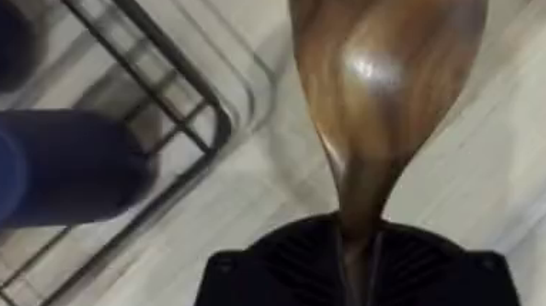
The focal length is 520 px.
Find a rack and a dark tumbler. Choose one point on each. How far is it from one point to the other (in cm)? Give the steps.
Rack: at (181, 69), depth ≈ 25.6 cm
Dark tumbler: at (24, 165), depth ≈ 23.1 cm
Gap across the image ≈ 7.8 cm
Depth gap = 25.6 - 23.1 = 2.5 cm
Total distance = √(gap across the image² + depth gap²) = √(7.8² + 2.5²) = 8.2 cm
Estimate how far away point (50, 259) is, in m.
0.36
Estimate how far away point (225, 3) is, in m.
0.34
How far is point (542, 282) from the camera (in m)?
0.36
